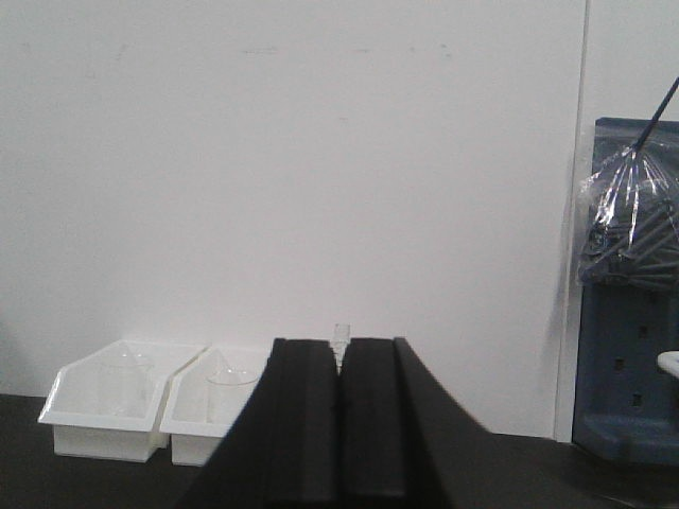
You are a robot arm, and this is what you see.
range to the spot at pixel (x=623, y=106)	89.7 cm.
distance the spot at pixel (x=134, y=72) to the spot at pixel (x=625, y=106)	84.7 cm.
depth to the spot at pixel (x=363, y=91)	91.3 cm.
